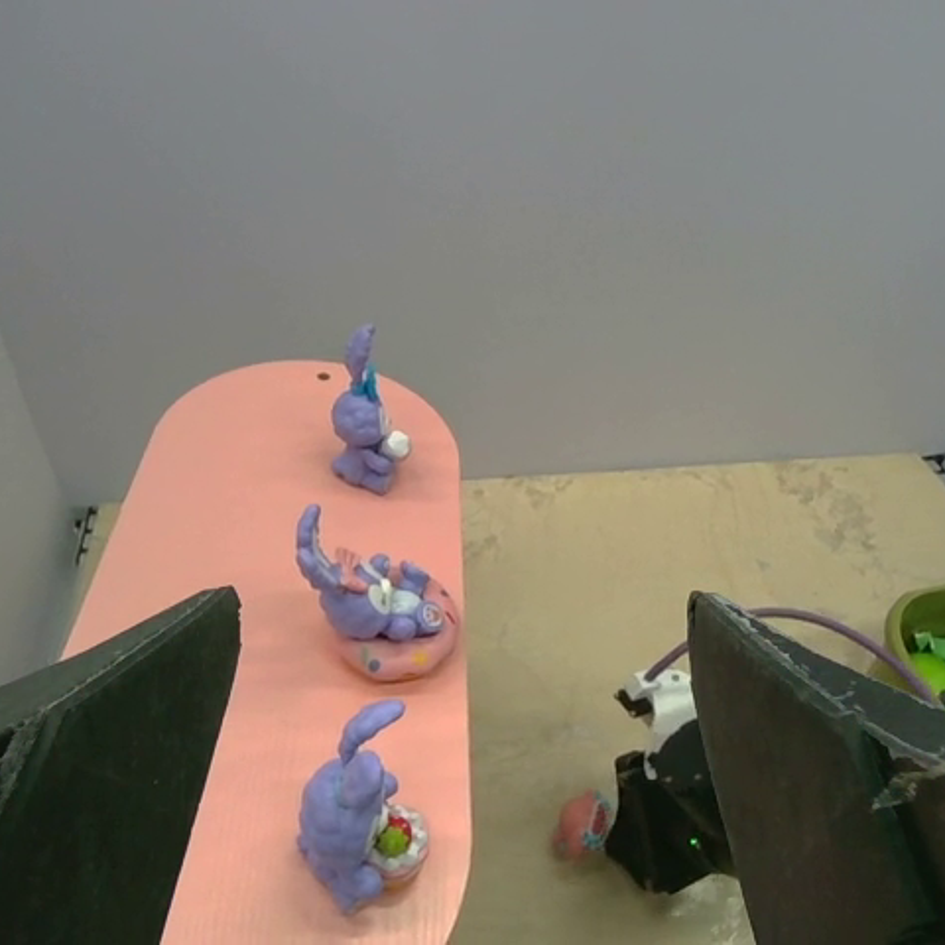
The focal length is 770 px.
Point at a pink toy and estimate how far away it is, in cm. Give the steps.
Pixel: (583, 825)
Endpoints: (572, 859), (594, 792)
Size in the image = sqrt((594 - 572)**2 + (859 - 792)**2) = 71 px
Actual size ~ 5.7 cm
Distance from the camera = focal length * actual size / size in the image = 770 * 5.7 / 71 = 61.8 cm
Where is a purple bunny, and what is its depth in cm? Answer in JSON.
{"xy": [375, 451], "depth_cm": 42.6}
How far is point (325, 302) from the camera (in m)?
0.770
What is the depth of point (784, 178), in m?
0.773
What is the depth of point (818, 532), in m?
0.971
